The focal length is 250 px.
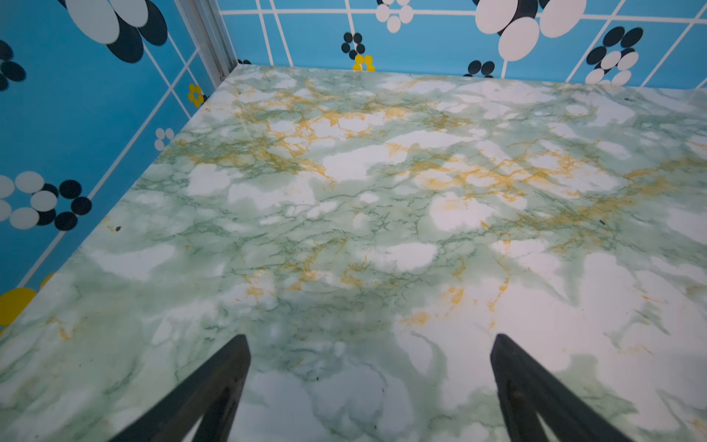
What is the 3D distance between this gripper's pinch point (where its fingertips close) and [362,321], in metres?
0.09

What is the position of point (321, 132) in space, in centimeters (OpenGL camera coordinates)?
(-5.2, 8.5, -29.8)

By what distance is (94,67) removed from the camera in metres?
0.23

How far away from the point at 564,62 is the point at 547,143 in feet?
0.67

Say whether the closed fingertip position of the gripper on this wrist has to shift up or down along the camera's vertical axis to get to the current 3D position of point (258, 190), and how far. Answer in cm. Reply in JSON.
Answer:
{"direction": "up", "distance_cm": 6.7}

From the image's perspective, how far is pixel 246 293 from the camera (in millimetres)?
189

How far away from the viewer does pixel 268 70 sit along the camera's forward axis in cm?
40.3

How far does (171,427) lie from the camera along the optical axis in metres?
0.06

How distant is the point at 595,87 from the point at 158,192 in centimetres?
58.2

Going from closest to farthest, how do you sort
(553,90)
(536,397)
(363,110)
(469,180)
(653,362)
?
1. (536,397)
2. (653,362)
3. (469,180)
4. (363,110)
5. (553,90)

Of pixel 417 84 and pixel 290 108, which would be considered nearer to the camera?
pixel 290 108

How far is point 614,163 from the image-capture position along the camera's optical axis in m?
0.27

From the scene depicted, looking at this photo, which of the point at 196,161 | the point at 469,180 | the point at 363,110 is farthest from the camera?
the point at 363,110

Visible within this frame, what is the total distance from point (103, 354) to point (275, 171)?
18.1cm

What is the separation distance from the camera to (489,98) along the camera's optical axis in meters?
0.34

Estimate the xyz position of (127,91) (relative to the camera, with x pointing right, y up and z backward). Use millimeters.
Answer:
(-257, 116, -266)

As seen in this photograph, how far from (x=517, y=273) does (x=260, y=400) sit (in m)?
0.20

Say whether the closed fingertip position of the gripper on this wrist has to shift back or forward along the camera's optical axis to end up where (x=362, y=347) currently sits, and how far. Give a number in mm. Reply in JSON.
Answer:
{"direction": "forward", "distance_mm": 72}

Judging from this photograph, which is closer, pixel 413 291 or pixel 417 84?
pixel 413 291

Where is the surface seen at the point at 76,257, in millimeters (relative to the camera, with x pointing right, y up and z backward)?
(-248, -40, -212)

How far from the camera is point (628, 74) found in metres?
0.39

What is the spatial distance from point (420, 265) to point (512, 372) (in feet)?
0.39

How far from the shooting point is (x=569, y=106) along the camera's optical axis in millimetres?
333

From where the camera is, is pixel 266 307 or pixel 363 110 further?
pixel 363 110

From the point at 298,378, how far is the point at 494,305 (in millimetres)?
144

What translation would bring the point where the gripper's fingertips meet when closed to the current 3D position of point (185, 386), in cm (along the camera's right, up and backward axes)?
(-4.9, 0.5, 2.8)

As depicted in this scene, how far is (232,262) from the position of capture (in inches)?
8.03
